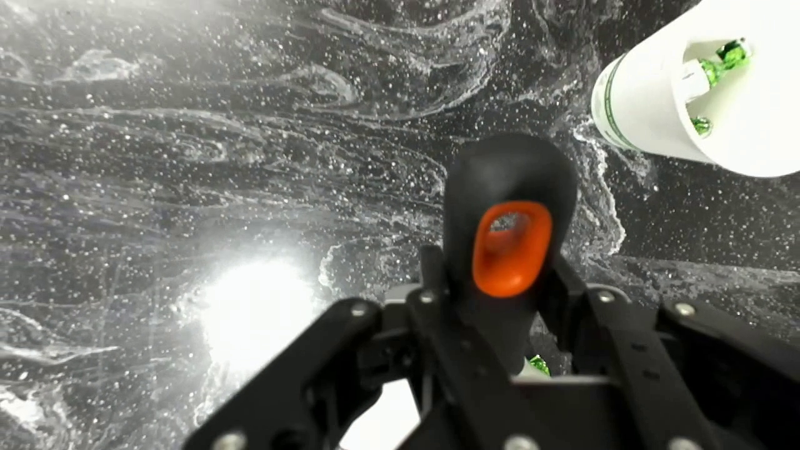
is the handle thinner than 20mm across nope
